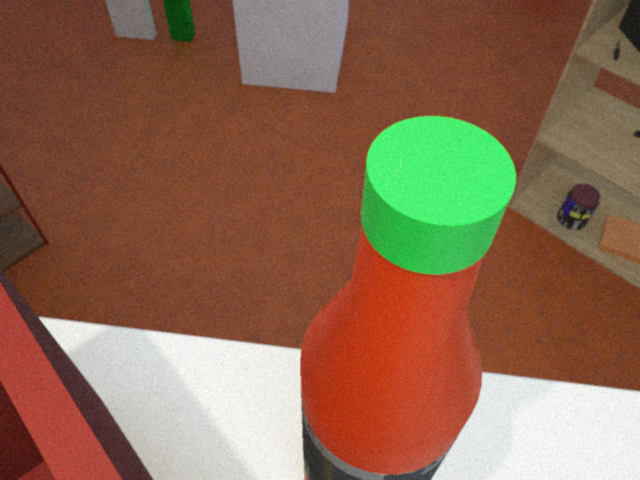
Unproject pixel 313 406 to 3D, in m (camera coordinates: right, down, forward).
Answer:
(-0.002, 0.052, 0.186)

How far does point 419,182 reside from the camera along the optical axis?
11.8 centimetres

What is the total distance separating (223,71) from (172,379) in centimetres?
169.1

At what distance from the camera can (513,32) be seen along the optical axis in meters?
2.036

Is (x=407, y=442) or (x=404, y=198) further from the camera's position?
(x=407, y=442)

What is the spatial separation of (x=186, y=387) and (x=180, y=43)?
184.3cm

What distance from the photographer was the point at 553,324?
137.1 centimetres

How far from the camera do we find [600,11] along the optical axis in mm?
1153

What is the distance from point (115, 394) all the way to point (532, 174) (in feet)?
4.689

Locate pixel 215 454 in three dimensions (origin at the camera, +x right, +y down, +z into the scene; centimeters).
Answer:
(-5.5, 11.3, 31.2)

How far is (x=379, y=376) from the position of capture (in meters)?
0.161

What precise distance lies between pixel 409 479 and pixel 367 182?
12.9 centimetres

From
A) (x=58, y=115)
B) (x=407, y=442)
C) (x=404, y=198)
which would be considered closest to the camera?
(x=404, y=198)

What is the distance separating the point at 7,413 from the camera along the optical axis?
260 millimetres

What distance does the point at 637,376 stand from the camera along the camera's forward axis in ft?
4.259

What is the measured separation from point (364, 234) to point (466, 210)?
28 millimetres

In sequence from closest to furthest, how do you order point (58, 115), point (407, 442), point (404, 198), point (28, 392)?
1. point (404, 198)
2. point (28, 392)
3. point (407, 442)
4. point (58, 115)

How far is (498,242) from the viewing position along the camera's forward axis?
1508 mm

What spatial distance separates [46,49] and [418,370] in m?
2.122

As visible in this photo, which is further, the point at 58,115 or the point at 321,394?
the point at 58,115

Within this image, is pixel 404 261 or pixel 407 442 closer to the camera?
pixel 404 261

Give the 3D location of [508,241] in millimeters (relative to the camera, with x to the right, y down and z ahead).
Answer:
(480, 4, 1510)

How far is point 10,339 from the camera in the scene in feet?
0.536
